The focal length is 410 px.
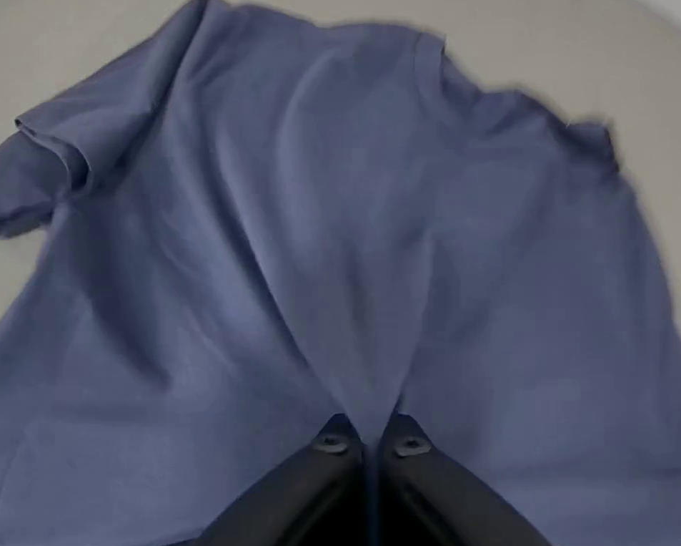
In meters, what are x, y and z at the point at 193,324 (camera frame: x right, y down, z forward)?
(-0.056, 0.020, 0.149)

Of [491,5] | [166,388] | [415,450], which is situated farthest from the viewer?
[491,5]

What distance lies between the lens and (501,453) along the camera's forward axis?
0.448ft

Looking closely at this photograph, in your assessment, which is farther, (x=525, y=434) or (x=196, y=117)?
(x=196, y=117)

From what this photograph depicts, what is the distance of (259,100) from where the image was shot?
8.07 inches

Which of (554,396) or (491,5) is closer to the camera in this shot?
(554,396)

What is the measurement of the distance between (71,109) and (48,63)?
0.099 m

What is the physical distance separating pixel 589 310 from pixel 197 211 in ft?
0.610

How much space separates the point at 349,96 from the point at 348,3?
13.8 centimetres

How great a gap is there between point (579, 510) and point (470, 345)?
0.275ft

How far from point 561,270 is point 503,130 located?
95 millimetres

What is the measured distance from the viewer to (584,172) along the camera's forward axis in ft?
0.693

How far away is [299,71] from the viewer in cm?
21.8

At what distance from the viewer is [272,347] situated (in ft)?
0.475

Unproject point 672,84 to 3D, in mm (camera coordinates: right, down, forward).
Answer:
(374, -209, 319)

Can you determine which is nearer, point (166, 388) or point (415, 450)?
point (415, 450)

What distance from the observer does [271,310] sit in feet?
0.493

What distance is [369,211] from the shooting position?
180 millimetres

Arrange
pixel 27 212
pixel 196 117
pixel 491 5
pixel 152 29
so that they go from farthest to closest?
pixel 491 5 → pixel 152 29 → pixel 196 117 → pixel 27 212

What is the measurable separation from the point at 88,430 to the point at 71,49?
272 mm

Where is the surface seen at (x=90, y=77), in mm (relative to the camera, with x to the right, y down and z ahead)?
(-161, -118, 205)

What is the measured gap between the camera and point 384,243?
0.174 m

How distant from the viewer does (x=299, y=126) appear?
0.197 metres
